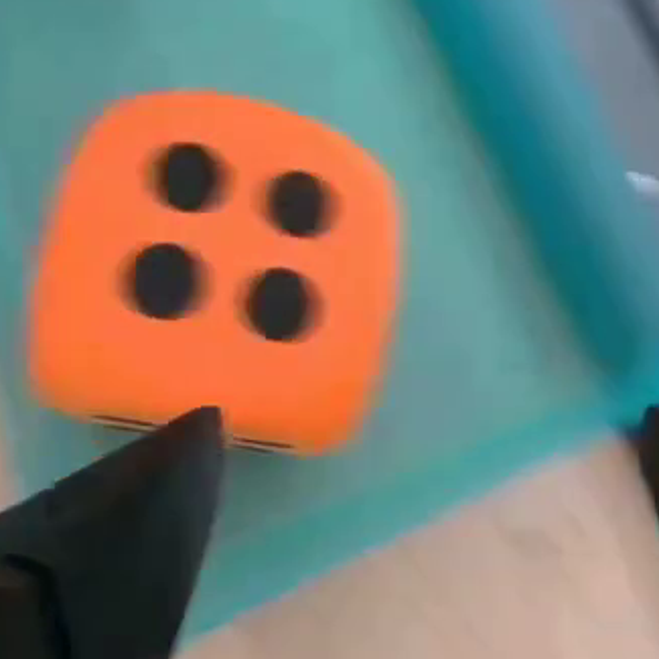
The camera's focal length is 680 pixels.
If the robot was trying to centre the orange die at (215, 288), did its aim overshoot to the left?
No.
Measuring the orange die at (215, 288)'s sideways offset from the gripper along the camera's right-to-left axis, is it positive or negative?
Positive.
